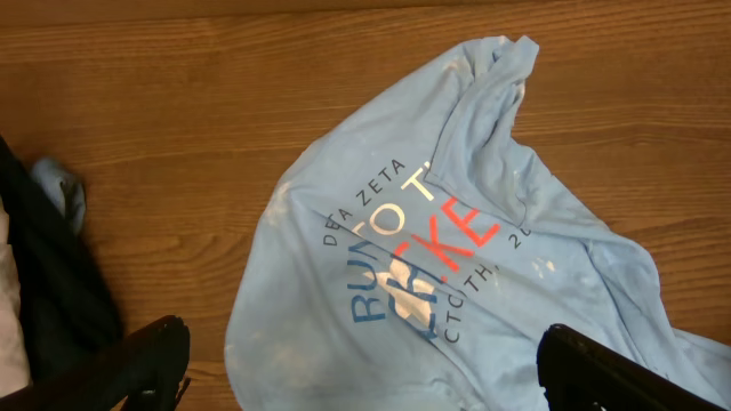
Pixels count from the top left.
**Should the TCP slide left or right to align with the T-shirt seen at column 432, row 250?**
right

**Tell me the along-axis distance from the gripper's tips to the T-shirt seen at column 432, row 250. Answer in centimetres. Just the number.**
24.3

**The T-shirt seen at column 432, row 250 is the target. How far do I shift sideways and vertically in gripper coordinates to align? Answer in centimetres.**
right: 6.5 and down: 13.1

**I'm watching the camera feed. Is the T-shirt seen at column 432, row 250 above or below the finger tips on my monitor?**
above

